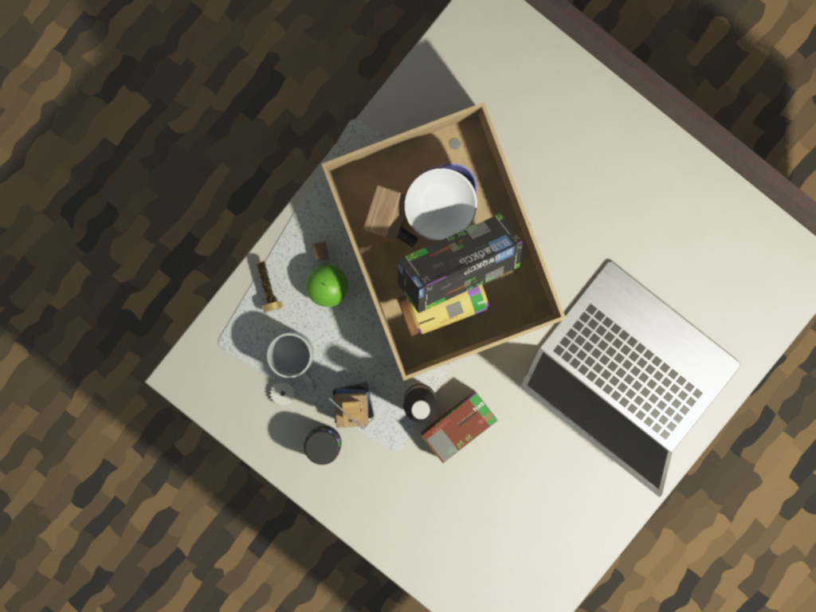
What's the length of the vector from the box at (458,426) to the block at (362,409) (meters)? 0.20
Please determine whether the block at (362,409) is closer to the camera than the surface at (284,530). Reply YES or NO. YES
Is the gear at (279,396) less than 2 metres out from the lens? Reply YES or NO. NO
